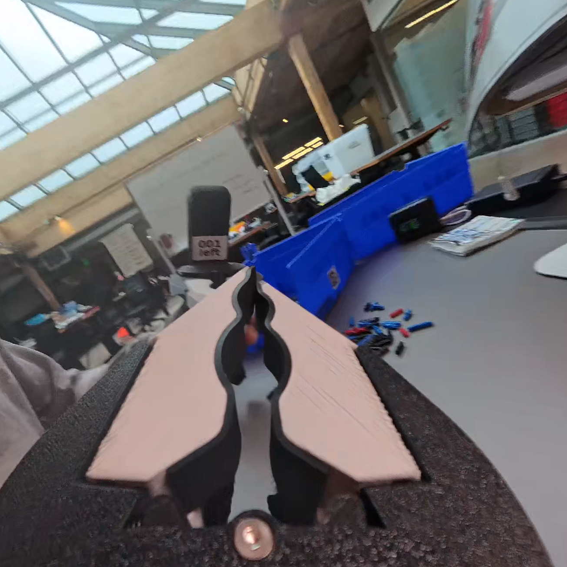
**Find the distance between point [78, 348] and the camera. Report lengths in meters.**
The depth is 3.836 meters.

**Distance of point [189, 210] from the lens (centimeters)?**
I'd say 36.4 centimeters.

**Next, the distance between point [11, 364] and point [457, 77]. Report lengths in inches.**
They're about 245.3 inches apart.

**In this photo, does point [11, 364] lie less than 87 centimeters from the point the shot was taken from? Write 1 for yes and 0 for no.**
1

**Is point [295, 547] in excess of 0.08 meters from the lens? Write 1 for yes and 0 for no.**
0

